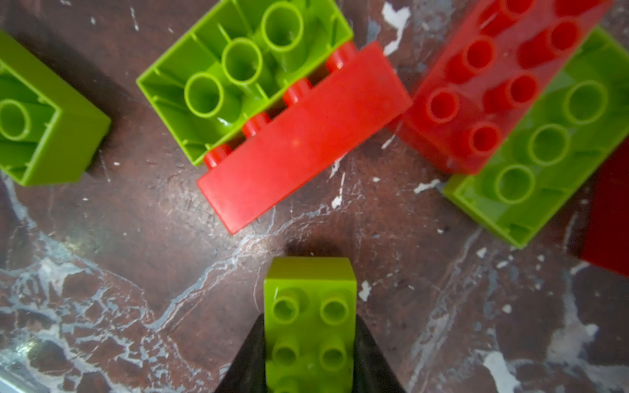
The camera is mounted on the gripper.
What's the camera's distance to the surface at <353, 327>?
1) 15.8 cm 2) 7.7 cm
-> 2)
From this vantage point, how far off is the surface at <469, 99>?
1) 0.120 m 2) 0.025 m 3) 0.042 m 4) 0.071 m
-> 4)
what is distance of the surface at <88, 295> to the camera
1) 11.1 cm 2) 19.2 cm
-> 1)
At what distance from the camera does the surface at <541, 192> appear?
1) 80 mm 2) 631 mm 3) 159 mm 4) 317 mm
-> 1)
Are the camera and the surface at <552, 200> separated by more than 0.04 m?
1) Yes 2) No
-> 1)
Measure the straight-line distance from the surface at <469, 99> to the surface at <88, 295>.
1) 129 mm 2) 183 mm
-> 2)
